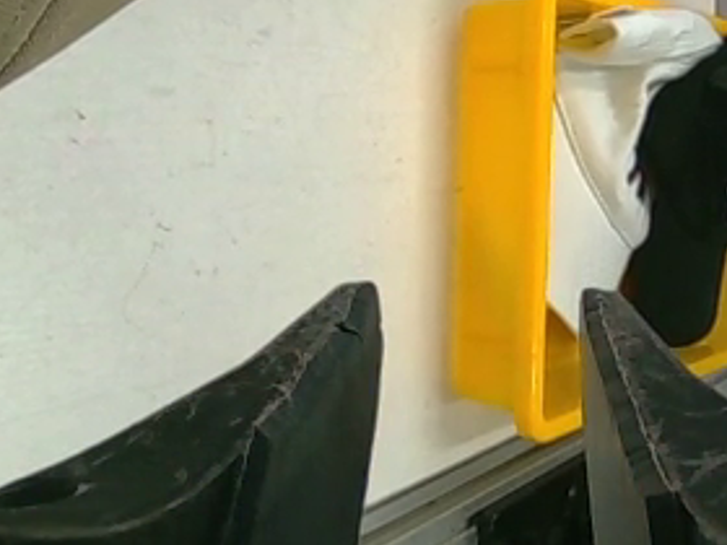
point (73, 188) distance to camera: 15.5 inches.
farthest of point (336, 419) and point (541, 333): Point (541, 333).
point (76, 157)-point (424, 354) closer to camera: Point (76, 157).
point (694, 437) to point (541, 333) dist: 17.7 inches.
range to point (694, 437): 3.4 inches.
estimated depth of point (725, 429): 3.5 inches.
